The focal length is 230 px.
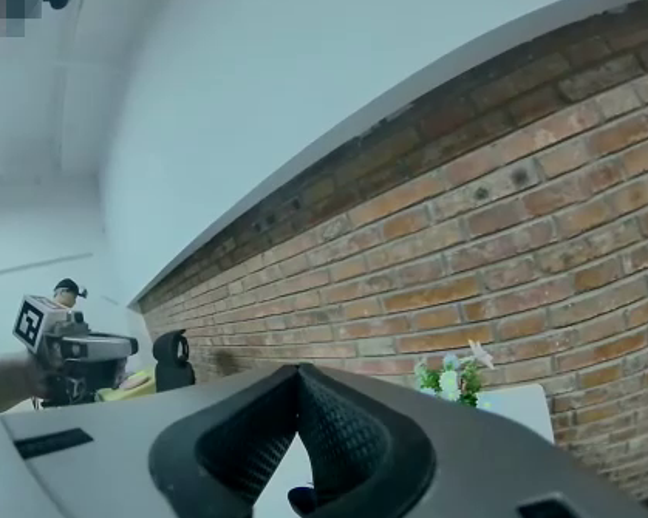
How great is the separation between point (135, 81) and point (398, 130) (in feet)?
5.486

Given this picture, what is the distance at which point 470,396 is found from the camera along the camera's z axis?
34.8cm

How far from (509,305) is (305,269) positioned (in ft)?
1.786

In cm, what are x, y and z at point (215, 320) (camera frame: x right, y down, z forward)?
(-55.7, 32.6, 111.7)

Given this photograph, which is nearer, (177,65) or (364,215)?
(364,215)

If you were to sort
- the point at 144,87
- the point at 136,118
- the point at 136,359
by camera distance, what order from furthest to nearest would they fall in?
the point at 136,359 > the point at 136,118 > the point at 144,87

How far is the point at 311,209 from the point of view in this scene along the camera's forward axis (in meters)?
0.668

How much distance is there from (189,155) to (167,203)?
0.976ft

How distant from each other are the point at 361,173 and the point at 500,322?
474 mm

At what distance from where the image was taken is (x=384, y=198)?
55.0 centimetres

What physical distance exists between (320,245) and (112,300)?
272.2 cm

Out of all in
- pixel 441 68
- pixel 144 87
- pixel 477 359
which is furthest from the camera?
pixel 144 87

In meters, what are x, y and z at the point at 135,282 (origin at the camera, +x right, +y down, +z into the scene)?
(-1.485, 0.194, 1.510)

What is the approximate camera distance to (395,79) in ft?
1.138

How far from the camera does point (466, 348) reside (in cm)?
50.3

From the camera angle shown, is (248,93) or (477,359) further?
(248,93)

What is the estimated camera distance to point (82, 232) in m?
1.884

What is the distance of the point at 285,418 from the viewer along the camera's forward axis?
8.9 centimetres

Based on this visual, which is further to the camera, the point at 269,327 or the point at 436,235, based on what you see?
the point at 269,327

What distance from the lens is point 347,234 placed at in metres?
0.623

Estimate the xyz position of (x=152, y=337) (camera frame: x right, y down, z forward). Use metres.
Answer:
(-1.835, 0.875, 2.078)

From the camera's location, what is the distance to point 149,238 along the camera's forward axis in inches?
44.24

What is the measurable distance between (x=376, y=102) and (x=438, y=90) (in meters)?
0.173
